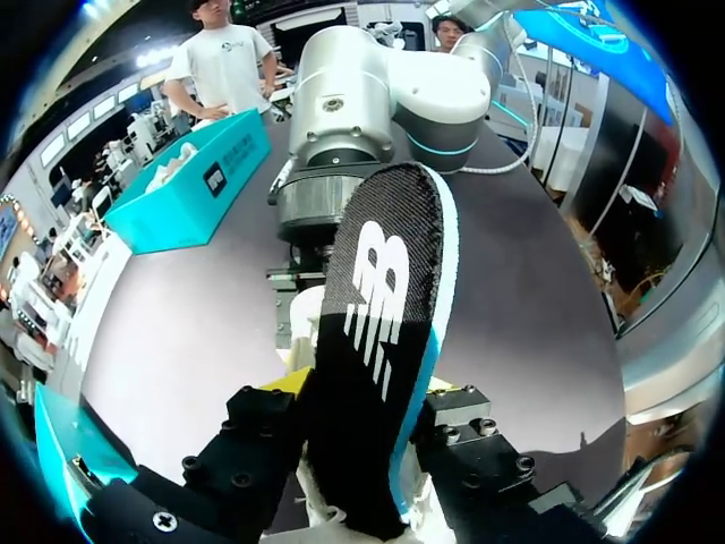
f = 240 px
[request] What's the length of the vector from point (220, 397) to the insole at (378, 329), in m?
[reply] 0.24 m
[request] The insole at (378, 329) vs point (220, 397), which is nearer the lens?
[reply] The insole at (378, 329)
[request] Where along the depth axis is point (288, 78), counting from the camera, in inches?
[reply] 83 in
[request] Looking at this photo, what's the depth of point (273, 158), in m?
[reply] 0.53 m
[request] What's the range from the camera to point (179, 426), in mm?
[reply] 186 mm
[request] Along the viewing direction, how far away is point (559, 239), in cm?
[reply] 29 cm
